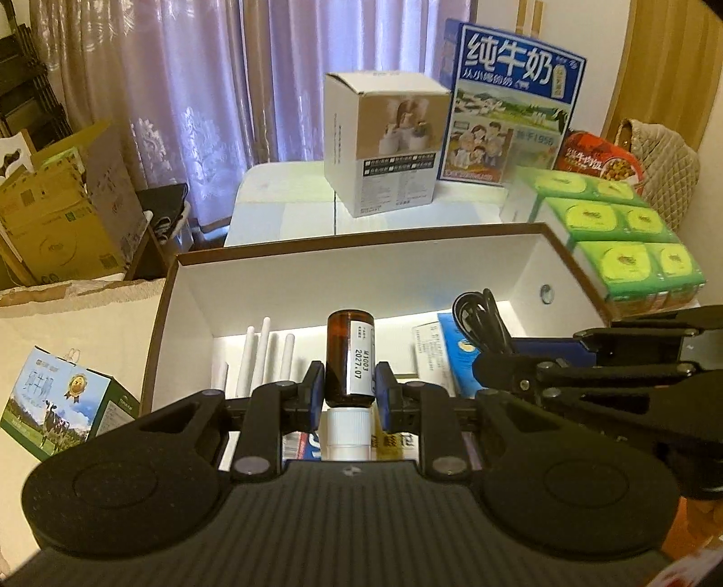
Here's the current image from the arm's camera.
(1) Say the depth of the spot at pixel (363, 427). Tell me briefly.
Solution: I'd say 13.0 centimetres.
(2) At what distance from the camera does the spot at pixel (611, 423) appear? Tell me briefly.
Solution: Around 7.2 centimetres.
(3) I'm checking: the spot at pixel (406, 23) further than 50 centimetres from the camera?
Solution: yep
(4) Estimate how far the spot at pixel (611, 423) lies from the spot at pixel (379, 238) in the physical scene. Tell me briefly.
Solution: Close to 22.1 centimetres.
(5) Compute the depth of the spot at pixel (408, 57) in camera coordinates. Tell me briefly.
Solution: It's roughly 110.6 centimetres from the lens.
